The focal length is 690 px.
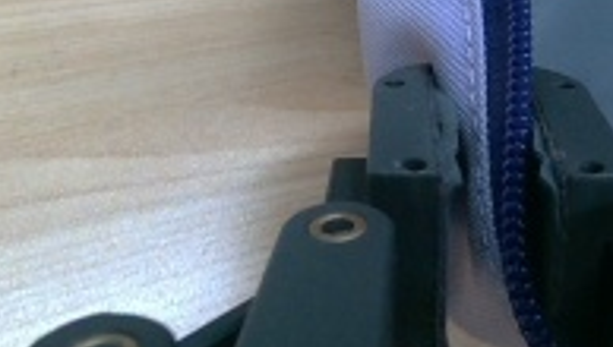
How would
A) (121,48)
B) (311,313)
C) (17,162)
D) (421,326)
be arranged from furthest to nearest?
(121,48) → (17,162) → (421,326) → (311,313)

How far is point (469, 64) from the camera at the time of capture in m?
0.088

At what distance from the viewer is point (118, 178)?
19.0 centimetres

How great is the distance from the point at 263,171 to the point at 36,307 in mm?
64

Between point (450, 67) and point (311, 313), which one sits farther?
point (450, 67)

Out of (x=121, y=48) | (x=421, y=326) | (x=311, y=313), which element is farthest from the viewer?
(x=121, y=48)

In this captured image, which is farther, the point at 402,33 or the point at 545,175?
the point at 402,33

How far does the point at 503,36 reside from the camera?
0.086 m

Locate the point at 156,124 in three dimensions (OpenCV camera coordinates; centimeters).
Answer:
(-4.0, -1.4, 19.8)

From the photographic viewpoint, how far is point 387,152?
8.3 cm

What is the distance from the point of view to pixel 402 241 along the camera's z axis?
8.1 cm

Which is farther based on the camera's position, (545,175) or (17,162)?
(17,162)

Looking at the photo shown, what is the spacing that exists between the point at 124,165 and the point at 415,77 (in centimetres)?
11.4

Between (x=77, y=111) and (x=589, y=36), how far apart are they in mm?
134

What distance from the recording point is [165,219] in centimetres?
18.7

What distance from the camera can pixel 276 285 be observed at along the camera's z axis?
65 millimetres

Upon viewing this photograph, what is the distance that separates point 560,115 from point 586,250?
0.063 ft

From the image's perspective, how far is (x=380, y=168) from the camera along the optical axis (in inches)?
3.14

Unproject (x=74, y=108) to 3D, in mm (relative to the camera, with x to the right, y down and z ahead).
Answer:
(-61, -18, 196)

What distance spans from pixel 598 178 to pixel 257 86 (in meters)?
0.147

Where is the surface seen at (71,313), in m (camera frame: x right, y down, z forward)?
(-0.053, 0.032, 0.173)

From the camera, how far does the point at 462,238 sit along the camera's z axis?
9.2 centimetres
